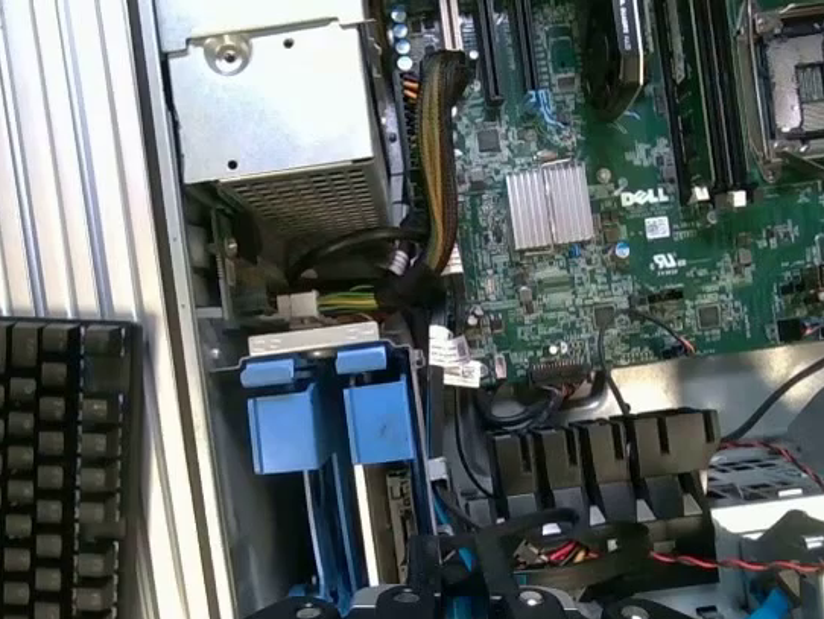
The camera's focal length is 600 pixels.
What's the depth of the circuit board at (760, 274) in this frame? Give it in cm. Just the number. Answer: 33.7
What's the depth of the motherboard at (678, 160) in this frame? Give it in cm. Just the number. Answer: 33.2
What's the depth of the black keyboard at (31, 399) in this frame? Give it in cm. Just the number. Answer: 33.2
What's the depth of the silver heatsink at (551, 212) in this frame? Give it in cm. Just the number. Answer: 33.0
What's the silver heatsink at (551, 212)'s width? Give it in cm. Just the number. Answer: 4.4
